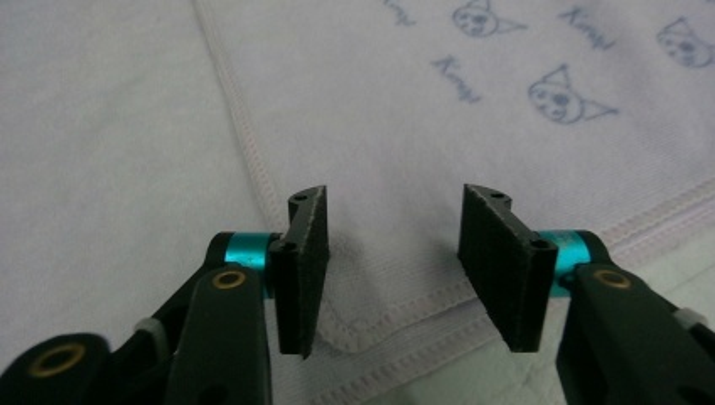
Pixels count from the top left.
In this picture, how far from the camera is the spot at pixel <626, 98>, in centimetres? Format: JSON
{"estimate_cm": 15.8}
Please report the distance between the lens and the spot at pixel <410, 203>. Report lengths in centimetres. Format: JSON
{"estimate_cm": 14.3}
i need the depth for the spot at pixel <108, 306>
Report lengths in centimetres. Format: JSON
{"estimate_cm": 13.3}
Along the viewing direction, how far away is the spot at pixel <135, 345>, in centimetres? Format: JSON
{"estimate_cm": 6.2}
What's the depth to the spot at pixel <54, 22>, in centimetres? Format: JSON
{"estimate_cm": 19.1}
Is the spot at pixel <61, 124> or is the spot at pixel <673, 385> the farther one from the camera? Format: JSON
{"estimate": "spot at pixel <61, 124>"}
How much distance lies between the spot at pixel <626, 98> and the spot at pixel <673, 385>, point to point, in centimetres? Format: JSON
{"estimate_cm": 15.1}
